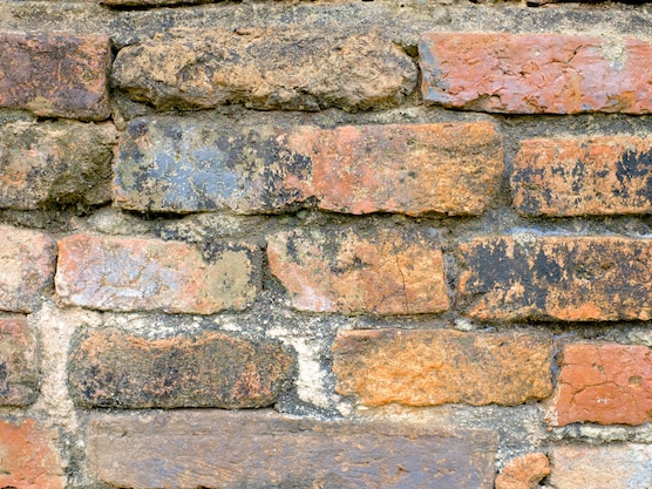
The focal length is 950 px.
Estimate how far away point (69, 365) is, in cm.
60.8
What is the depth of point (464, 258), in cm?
60.0
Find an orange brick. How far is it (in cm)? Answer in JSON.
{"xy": [559, 73], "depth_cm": 59.5}
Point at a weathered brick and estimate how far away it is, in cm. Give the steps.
Pixel: (265, 68)
Edges: (115, 68), (415, 70)
Size in the image = √((415 − 115)² + (70 − 68)²) = 300 px
Physical size ≈ 18.9 cm
Depth = focal length × physical size / size in the image = 950 × 18.9 / 300 = 59.9 cm
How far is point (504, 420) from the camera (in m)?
0.610
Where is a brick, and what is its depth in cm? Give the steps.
Pixel: (307, 167)
Edges: (117, 167), (501, 167)
Size in the image = 501 − 117 = 384 px
Physical size ≈ 24.2 cm
Depth = focal length × physical size / size in the image = 950 × 24.2 / 384 = 59.9 cm
